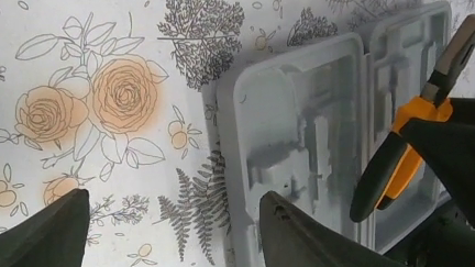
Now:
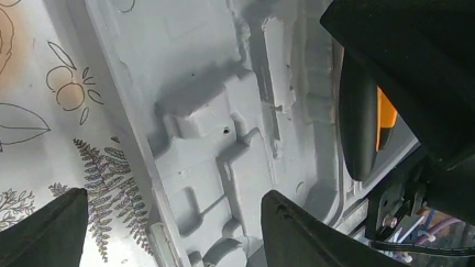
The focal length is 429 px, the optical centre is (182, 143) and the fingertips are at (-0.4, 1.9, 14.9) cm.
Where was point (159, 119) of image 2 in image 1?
[249, 169]
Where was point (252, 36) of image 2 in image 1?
[307, 127]
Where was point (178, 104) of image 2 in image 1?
[261, 161]
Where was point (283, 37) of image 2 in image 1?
[327, 130]
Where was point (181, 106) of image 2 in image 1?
[264, 162]
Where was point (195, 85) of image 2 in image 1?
[270, 152]
